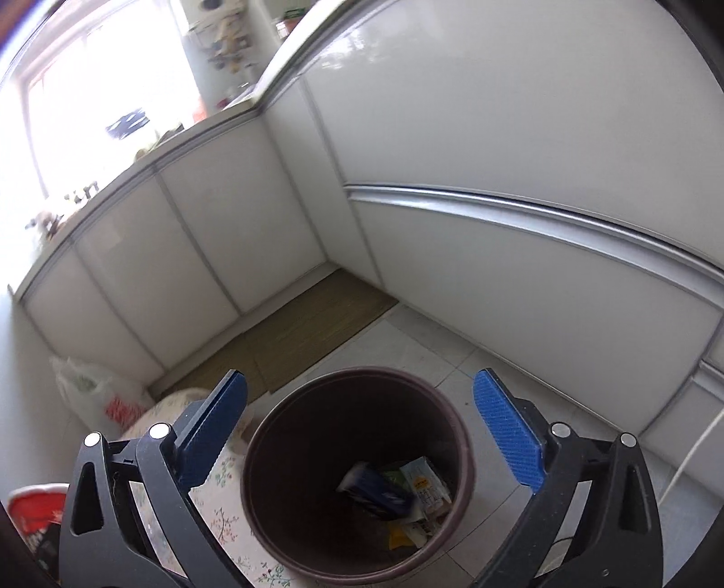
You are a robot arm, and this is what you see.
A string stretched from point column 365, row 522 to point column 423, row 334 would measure 48.7 cm.
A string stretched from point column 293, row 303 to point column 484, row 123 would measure 95.3 cm.
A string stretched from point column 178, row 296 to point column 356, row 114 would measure 81.6 cm.
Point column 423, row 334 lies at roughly 72.5 cm from the camera.
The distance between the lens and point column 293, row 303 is 107.8 cm.
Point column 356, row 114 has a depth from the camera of 41.6 cm.
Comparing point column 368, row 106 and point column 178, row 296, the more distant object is point column 178, row 296.
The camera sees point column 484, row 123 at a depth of 24.4 cm.
